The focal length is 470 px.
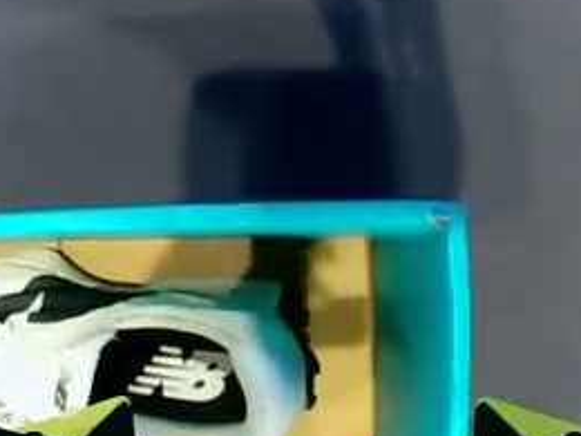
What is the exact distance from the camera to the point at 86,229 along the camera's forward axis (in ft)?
0.538

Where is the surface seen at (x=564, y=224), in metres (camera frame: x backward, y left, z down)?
(-0.313, -0.206, 0.004)

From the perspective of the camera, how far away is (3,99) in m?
0.303

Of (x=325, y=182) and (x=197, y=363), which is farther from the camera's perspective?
(x=325, y=182)

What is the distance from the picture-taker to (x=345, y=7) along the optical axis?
0.312 metres

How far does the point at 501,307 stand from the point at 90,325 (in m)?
0.267

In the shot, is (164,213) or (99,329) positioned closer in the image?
(164,213)

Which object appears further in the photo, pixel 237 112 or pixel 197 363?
pixel 237 112

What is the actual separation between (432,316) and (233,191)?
0.536ft

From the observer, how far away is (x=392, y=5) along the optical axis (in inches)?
12.35

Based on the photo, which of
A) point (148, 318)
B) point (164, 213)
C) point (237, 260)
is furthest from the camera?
point (237, 260)

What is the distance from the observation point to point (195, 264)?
298 mm

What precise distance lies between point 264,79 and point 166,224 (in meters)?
0.175

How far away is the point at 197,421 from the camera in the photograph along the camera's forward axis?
0.755 ft

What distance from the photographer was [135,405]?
0.241 meters

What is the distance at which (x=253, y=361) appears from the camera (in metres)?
0.192

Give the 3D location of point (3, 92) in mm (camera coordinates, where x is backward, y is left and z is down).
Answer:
(-303, 219, -96)

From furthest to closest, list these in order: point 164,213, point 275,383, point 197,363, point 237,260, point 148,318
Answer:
point 237,260
point 197,363
point 148,318
point 275,383
point 164,213

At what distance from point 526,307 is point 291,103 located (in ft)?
0.729

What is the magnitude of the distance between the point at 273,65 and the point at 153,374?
21.1 centimetres

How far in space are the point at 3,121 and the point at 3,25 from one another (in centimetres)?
8.3

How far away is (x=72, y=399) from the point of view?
0.586 ft

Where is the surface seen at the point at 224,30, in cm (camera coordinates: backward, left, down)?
(-30.9, 4.7, -13.1)
